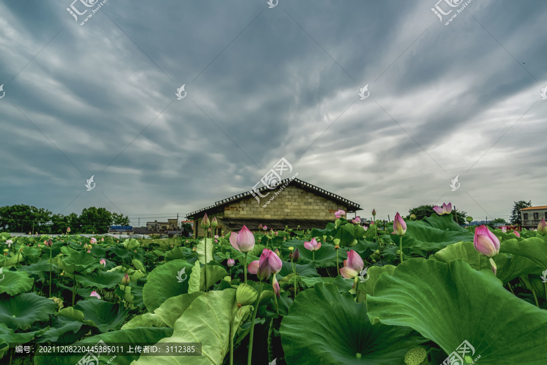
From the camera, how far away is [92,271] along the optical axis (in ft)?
7.63

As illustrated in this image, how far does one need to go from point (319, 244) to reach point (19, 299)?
5.77 feet

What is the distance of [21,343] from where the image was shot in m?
1.22

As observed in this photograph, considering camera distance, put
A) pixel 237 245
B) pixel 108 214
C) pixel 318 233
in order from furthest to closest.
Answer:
pixel 108 214, pixel 318 233, pixel 237 245

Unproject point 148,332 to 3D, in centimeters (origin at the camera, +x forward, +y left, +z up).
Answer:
(54, 24, -28)

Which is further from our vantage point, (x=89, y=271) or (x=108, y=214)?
(x=108, y=214)

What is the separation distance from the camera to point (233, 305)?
1.74 ft

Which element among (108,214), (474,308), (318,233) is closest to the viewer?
(474,308)

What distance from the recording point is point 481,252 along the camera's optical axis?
669 millimetres

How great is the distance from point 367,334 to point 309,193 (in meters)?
15.5

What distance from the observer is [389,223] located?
2742 mm

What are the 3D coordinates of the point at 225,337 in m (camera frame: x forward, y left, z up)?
(0.52, 0.09, -0.28)

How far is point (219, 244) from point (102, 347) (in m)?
2.22

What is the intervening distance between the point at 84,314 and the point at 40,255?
87.9 inches

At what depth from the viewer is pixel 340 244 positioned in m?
2.04

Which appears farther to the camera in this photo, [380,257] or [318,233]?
[318,233]

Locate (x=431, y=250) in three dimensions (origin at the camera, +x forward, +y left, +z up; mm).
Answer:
(1343, -743, -322)

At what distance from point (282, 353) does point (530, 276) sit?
2.48 feet

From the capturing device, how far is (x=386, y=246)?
1.82 meters

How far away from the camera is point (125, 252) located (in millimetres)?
3330

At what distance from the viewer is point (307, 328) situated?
1.93 ft

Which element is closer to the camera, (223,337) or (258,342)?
(223,337)

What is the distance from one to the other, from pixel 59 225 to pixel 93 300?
39.8m
